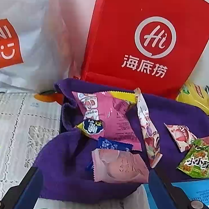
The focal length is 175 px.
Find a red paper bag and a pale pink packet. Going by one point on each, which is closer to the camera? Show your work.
Red paper bag: pixel (150, 35), depth ≈ 27.9 cm
Pale pink packet: pixel (119, 165), depth ≈ 20.1 cm
Comparison: 20.1 < 27.9
Closer: pale pink packet
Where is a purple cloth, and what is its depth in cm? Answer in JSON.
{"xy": [65, 162], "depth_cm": 19.8}
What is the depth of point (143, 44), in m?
0.292
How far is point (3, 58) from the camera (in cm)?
24.2
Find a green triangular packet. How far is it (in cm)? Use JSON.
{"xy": [197, 160], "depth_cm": 25.0}
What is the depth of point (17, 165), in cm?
20.8
